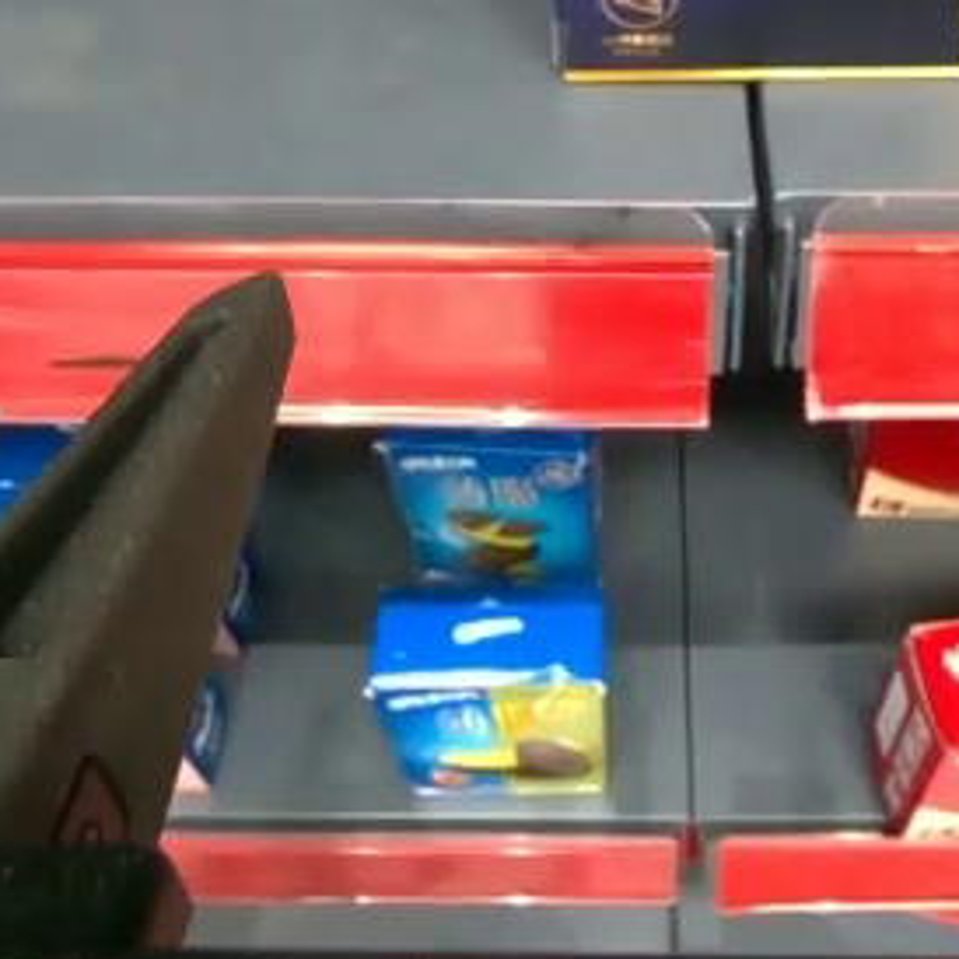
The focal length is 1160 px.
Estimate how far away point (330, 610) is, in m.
0.599
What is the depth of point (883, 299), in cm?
23.5
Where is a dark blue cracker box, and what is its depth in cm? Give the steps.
Pixel: (484, 687)
Endpoints: (369, 689), (603, 689)
Size in pixels = 603 - 369 = 234 px
Real size ≈ 9.3 cm
Distance from the camera = focal length · real size / size in pixels = 1160 · 9.3 / 234 = 46.1 cm
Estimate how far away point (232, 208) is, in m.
0.238
